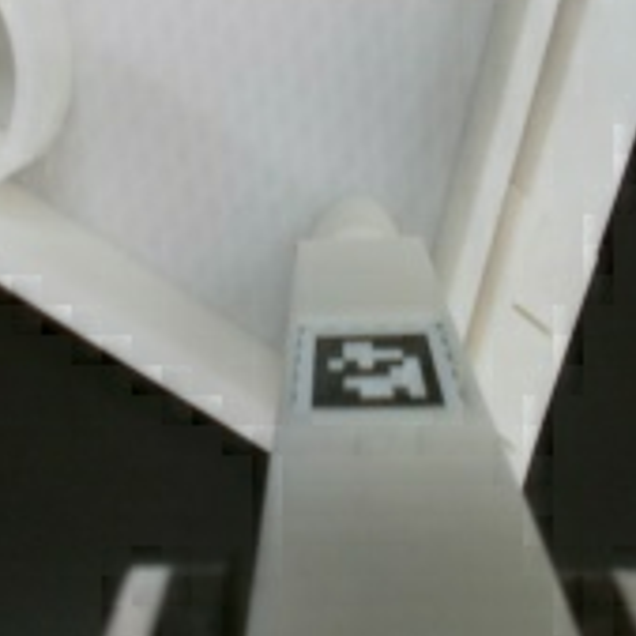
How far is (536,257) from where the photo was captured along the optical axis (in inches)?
5.84

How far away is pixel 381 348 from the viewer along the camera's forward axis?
10.1 cm

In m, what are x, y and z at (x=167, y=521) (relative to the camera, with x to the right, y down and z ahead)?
(-0.048, 0.036, 0.193)

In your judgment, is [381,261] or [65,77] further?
[65,77]

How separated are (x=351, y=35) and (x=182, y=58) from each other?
4.7 centimetres

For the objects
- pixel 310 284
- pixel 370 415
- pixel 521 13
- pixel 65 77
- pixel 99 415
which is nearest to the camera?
pixel 370 415

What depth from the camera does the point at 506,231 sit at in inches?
5.87

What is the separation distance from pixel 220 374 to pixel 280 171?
0.127 feet

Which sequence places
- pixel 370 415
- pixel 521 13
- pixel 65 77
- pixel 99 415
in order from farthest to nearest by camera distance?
pixel 99 415 → pixel 65 77 → pixel 521 13 → pixel 370 415

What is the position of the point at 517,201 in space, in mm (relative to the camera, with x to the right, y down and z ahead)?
(50, -17, 147)

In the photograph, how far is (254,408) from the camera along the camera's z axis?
0.516 feet

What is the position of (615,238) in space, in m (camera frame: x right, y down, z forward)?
(0.089, -0.013, 0.175)

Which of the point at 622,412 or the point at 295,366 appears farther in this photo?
the point at 622,412

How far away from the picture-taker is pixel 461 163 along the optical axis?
16.6cm

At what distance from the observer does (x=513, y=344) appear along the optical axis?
0.153m

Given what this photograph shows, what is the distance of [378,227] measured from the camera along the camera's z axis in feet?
0.548

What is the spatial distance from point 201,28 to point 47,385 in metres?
0.078

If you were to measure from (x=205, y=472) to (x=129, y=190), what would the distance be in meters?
0.054

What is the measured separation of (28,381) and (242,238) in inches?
2.76

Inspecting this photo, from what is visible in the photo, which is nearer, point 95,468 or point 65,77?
point 65,77

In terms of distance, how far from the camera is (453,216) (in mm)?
163

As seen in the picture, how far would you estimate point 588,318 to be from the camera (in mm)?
179

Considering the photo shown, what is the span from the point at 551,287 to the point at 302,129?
0.237ft
